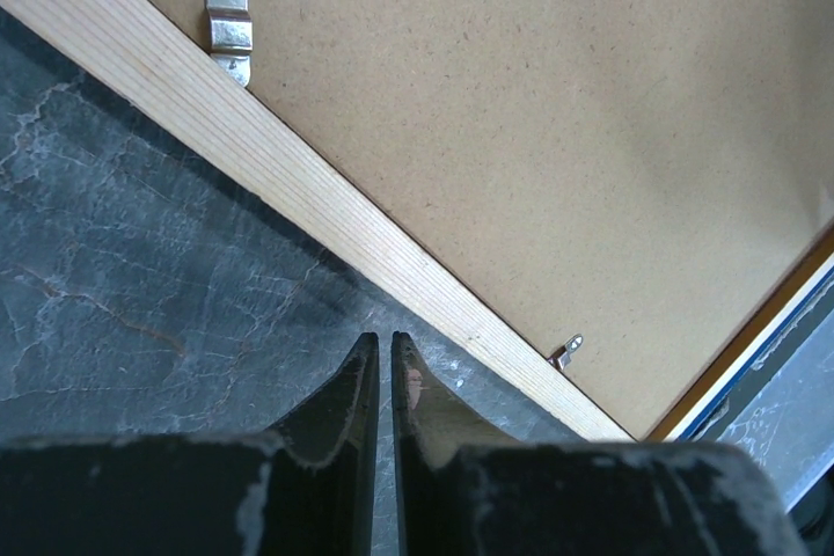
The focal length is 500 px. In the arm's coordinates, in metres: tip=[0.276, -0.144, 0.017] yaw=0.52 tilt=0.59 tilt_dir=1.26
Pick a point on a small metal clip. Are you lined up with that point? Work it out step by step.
Small metal clip: at (557, 359)
Going straight down, the gripper lands at: (368, 323)
Error right in the image ≈ 0.076 m
Error up in the image ≈ -0.034 m
Image right, in the arm's axes = (cos(yaw), sin(yaw)) = (cos(0.52), sin(0.52)) = (0.868, 0.497)
Image up, in the arm's axes = (-sin(yaw), cos(yaw)) = (-0.497, 0.868)
Move = error right * image right + error up * image up = 0.076 * (0.868, 0.497) + (-0.034) * (-0.497, 0.868) = (0.083, 0.008) m
Target = tip + move = (0.276, -0.144) + (0.083, 0.008) = (0.359, -0.136) m
Length of the move = sqrt(0.083^2 + 0.008^2) = 0.083 m
Lined up (within 0.02 m)? 0.083 >= 0.02, so no
